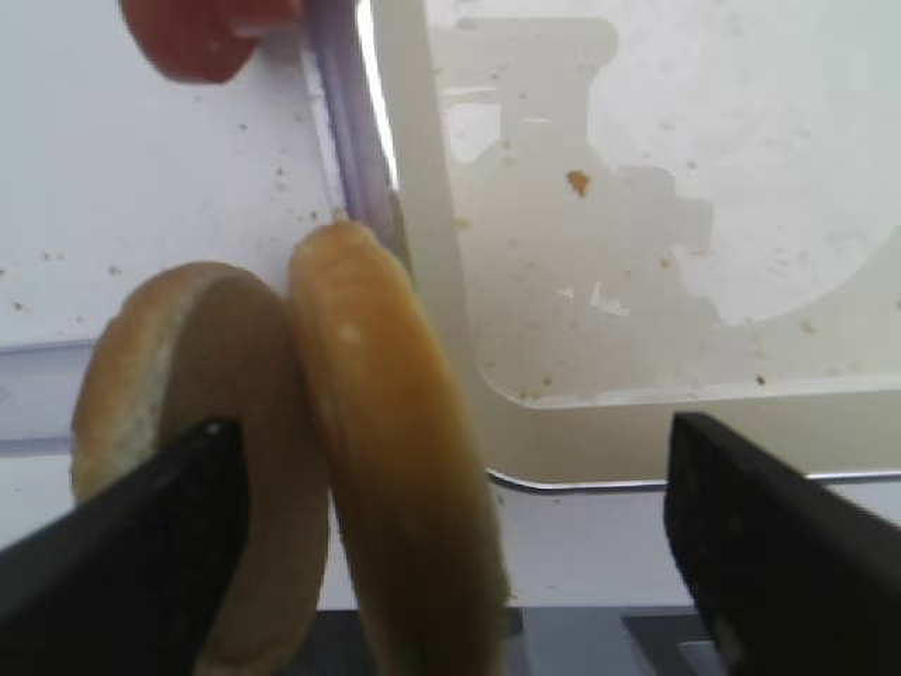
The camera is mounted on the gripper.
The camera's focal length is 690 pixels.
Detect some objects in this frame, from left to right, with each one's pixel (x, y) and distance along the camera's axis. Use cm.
red object: [204, 41]; 12.6 cm
beige tray: [618, 221]; 17.1 cm

